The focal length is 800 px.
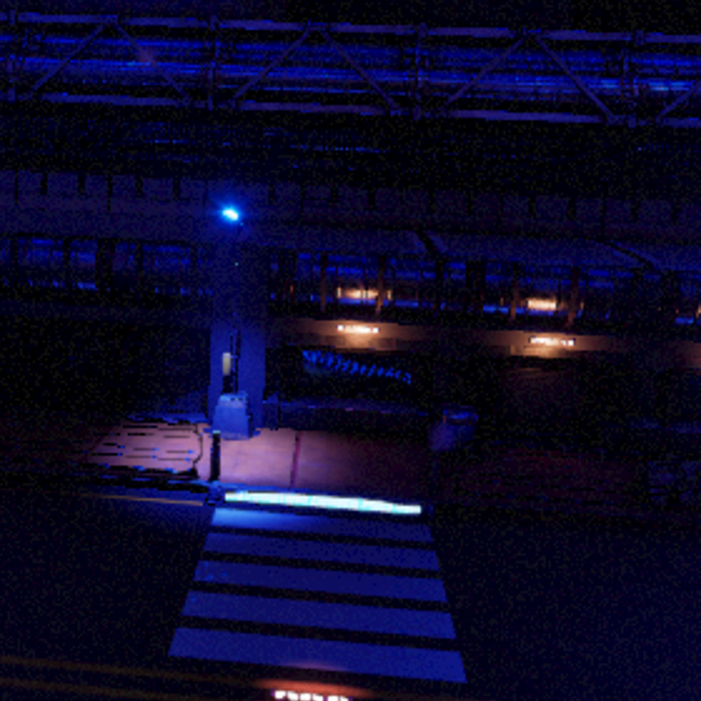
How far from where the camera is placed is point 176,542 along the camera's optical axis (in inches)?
645

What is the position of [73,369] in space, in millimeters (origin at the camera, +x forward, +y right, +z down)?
(22148, -7822, 426)

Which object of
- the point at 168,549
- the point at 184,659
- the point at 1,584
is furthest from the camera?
the point at 168,549

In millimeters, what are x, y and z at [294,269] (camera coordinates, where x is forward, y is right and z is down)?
(21320, -1587, -2287)

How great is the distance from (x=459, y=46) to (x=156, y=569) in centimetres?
1457

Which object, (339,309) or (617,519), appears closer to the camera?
(617,519)

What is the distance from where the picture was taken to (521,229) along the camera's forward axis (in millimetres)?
20911

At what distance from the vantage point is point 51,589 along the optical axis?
14421 millimetres

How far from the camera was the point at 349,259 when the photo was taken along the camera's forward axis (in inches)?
847

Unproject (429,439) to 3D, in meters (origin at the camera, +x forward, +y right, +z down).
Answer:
(22.41, 1.97, 2.17)

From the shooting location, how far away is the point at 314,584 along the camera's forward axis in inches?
607

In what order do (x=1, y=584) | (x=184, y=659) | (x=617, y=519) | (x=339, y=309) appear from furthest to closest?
(x=339, y=309) → (x=617, y=519) → (x=1, y=584) → (x=184, y=659)

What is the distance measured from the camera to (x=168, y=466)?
19286 millimetres

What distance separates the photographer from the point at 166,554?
52.2 ft

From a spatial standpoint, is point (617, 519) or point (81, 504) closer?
point (81, 504)

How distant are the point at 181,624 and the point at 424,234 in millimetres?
10188

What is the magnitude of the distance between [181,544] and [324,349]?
758 centimetres

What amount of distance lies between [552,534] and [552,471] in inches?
118

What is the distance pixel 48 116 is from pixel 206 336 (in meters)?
7.72

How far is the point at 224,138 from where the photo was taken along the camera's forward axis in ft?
70.1

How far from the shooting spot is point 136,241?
20836 millimetres

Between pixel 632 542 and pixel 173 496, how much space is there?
31.9 feet

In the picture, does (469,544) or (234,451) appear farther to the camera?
(234,451)
